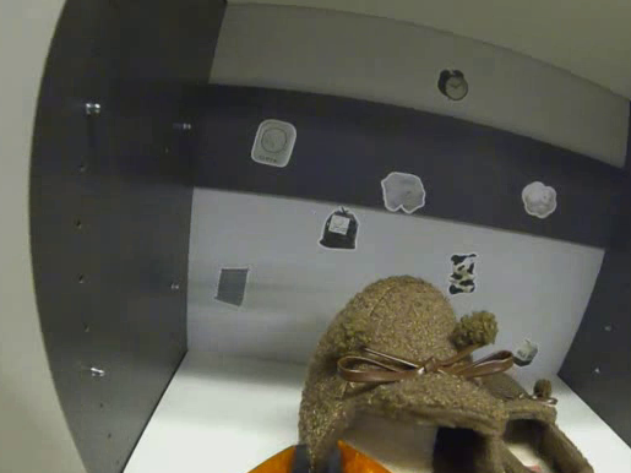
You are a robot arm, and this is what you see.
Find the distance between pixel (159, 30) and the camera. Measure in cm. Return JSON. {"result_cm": 21.5}
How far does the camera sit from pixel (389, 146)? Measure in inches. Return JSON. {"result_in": 17.1}
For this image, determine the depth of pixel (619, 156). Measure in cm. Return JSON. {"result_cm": 44.1}
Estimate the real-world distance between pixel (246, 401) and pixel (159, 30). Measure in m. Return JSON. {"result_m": 0.395}
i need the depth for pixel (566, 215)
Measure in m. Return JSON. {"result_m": 0.465}
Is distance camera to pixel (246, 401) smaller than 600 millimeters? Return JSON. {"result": true}
